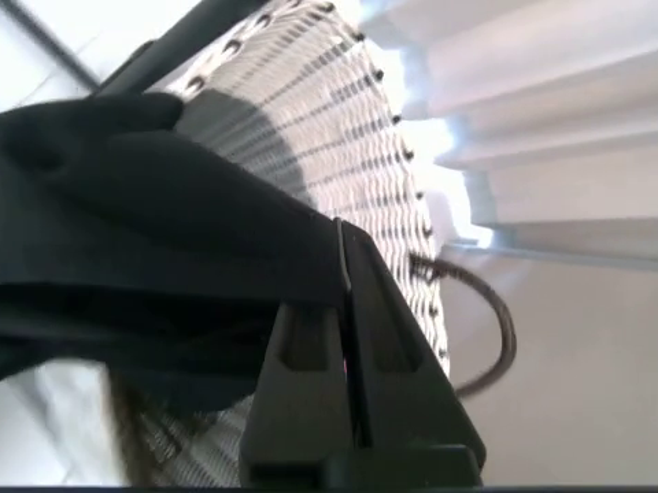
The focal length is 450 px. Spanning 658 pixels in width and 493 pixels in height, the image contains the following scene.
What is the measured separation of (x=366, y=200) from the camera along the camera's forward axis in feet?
1.457

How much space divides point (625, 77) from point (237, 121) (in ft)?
2.080

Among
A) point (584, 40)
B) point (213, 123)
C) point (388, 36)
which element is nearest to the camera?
point (213, 123)

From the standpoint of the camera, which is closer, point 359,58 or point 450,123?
point 359,58

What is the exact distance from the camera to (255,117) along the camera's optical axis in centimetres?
46.4

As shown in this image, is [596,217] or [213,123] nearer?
[213,123]

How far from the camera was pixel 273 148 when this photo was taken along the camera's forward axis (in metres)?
0.489

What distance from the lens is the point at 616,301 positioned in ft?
3.176

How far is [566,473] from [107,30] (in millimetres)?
1057

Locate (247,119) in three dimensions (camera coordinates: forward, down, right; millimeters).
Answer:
(469, -136, -88)

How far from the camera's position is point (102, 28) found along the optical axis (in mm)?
602

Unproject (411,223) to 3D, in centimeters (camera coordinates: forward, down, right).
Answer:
(41.7, -2.1, 7.5)

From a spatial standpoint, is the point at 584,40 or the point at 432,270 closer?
the point at 432,270

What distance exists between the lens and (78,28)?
1.910ft

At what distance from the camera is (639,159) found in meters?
0.828

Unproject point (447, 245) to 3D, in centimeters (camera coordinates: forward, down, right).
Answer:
(127.7, -0.4, 32.8)

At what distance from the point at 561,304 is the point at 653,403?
0.819 ft

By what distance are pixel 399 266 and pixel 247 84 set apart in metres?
0.228

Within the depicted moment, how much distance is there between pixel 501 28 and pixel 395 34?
19.5 centimetres

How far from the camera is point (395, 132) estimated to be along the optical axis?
393 mm

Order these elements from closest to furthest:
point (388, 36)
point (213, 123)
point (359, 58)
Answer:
1. point (359, 58)
2. point (213, 123)
3. point (388, 36)

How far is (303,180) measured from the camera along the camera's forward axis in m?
0.492

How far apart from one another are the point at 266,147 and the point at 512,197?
29.61 inches
